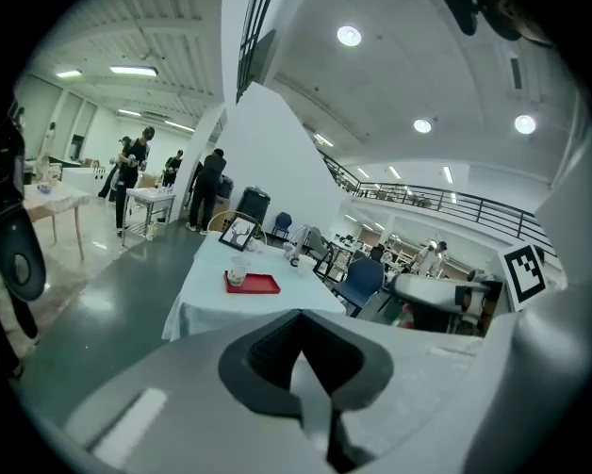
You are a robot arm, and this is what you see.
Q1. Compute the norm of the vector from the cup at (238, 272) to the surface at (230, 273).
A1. 0.03 metres

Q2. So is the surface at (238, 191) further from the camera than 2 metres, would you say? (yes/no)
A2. Yes

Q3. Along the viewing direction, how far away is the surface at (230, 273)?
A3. 0.43 metres

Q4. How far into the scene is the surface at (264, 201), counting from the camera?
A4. 2.85 metres

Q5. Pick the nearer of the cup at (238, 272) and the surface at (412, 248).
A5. The cup at (238, 272)

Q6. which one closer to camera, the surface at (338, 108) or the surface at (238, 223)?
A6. The surface at (238, 223)

